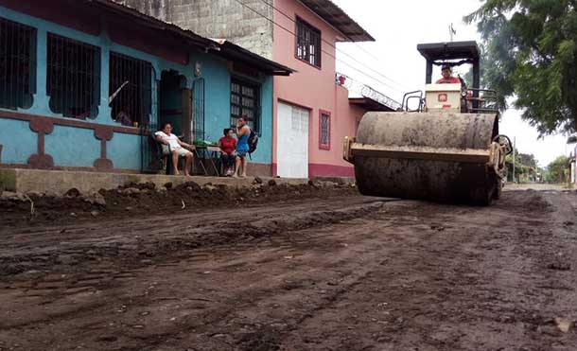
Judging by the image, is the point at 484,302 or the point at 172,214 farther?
the point at 172,214

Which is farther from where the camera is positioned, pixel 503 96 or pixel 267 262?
pixel 503 96

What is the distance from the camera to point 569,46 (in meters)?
17.7

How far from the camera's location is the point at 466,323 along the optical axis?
7.98 ft

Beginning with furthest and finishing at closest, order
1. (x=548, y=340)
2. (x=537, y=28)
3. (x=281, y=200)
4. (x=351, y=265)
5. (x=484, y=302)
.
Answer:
1. (x=537, y=28)
2. (x=281, y=200)
3. (x=351, y=265)
4. (x=484, y=302)
5. (x=548, y=340)

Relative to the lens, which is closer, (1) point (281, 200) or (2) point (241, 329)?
(2) point (241, 329)

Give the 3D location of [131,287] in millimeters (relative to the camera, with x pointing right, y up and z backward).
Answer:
(-867, -615, -2969)

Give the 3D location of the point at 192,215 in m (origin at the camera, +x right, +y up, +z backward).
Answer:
(-1.24, -0.51, -6.96)

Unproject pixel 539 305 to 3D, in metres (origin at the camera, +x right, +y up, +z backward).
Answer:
(1.28, -0.66, -2.74)

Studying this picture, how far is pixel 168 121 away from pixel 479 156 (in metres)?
7.80

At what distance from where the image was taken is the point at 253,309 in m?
2.57

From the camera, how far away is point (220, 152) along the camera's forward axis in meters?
12.6

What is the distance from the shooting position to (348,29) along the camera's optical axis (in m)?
20.1

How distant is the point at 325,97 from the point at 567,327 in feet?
56.8

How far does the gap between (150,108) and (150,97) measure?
0.75 feet

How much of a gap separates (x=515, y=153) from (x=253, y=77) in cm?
7138

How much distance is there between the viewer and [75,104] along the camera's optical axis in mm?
9992

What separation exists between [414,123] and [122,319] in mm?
6331

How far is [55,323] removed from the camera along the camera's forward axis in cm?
235

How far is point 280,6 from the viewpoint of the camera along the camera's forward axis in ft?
52.1

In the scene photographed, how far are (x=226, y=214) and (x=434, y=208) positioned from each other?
294 cm

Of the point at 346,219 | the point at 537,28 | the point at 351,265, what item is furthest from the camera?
the point at 537,28

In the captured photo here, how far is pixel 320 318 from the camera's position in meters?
2.45
